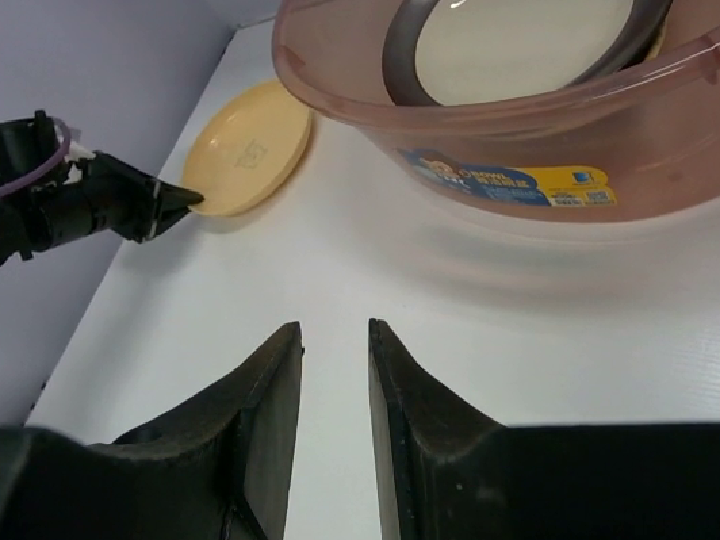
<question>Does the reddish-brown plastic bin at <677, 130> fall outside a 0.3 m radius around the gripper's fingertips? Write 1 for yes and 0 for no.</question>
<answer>0</answer>
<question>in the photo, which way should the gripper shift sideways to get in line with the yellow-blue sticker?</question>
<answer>right</answer>
